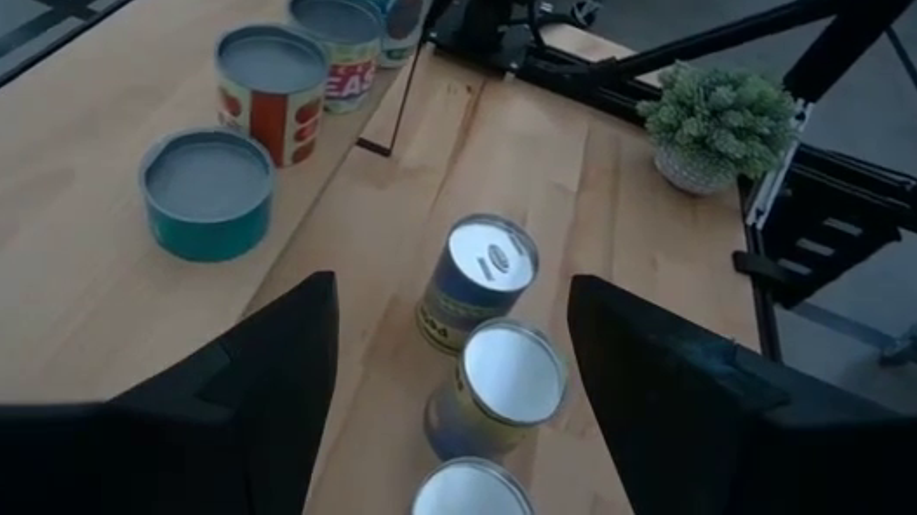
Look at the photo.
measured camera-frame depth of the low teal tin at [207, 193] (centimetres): 28.0
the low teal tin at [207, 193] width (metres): 0.060
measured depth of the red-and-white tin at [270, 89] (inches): 11.8
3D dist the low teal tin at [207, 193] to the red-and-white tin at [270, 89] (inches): 2.6
